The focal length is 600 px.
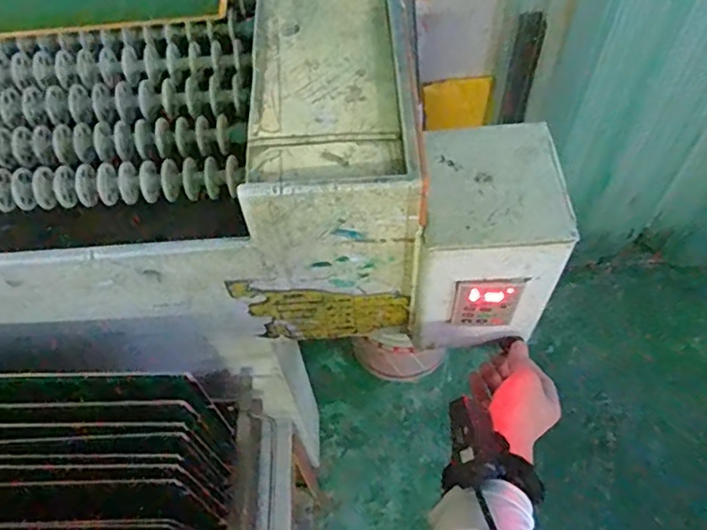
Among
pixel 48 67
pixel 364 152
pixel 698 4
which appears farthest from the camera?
pixel 698 4

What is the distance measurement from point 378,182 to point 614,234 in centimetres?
134.4

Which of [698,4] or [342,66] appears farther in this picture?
[698,4]

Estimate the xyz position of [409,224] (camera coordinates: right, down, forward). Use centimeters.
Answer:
(4.6, -3.4, 49.2)

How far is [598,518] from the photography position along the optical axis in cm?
131.4

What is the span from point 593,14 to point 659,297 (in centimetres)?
85.8

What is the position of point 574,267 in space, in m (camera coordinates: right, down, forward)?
(0.631, 0.006, 1.713)

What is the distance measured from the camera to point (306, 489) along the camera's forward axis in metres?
1.230

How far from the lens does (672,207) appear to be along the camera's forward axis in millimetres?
1508

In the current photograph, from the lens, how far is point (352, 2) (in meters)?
0.598

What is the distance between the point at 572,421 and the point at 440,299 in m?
1.163

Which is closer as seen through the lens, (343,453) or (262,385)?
(262,385)

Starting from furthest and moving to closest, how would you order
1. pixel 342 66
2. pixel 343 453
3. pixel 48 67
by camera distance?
pixel 343 453
pixel 48 67
pixel 342 66

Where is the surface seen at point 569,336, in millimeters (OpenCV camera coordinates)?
(607, 200, 1689)

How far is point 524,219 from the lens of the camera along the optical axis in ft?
1.640

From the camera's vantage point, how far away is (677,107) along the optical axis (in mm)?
1237

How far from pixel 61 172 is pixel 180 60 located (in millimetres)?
186

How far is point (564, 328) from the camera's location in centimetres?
170.4

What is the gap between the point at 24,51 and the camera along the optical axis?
0.665 m

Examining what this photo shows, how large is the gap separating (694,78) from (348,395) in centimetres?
103.0

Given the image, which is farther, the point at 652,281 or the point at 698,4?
the point at 652,281

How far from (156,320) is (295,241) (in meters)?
0.208

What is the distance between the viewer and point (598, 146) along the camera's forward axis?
1.319 metres
